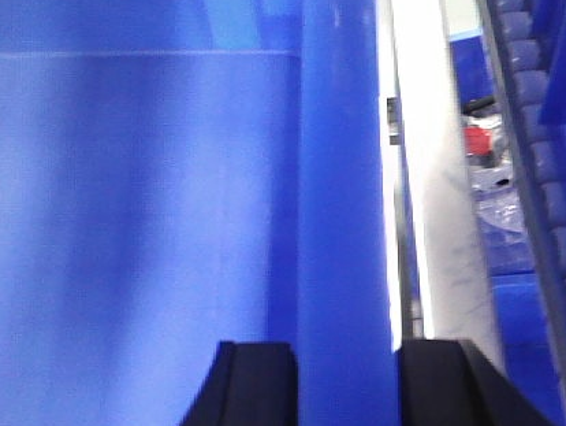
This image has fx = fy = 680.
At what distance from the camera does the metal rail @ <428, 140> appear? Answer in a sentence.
From the viewpoint of this photo, the metal rail @ <428, 140> is 40.2 centimeters away.
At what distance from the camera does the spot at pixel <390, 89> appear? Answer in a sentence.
From the viewpoint of this photo, the spot at pixel <390, 89> is 39.9 centimeters away.
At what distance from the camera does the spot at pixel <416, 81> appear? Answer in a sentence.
From the viewpoint of this photo, the spot at pixel <416, 81> is 42.5 centimeters away.
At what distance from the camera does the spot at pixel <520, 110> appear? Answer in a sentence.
From the viewpoint of this photo, the spot at pixel <520, 110> is 48.3 centimeters away.
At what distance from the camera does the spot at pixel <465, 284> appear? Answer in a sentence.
From the viewpoint of this photo, the spot at pixel <465, 284> is 34.4 centimeters away.
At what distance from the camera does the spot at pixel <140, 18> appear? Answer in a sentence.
From the viewpoint of this photo, the spot at pixel <140, 18> is 31.5 centimeters away.
